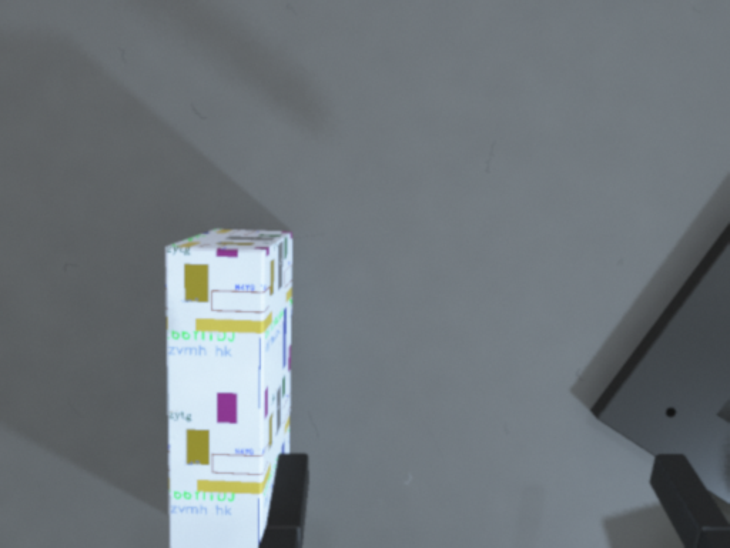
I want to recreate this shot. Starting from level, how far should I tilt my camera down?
81°
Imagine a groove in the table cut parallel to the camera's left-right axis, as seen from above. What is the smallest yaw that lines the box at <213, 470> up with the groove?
88°
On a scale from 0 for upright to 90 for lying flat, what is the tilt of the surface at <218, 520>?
90°
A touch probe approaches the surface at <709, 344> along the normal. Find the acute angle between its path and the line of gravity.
0°
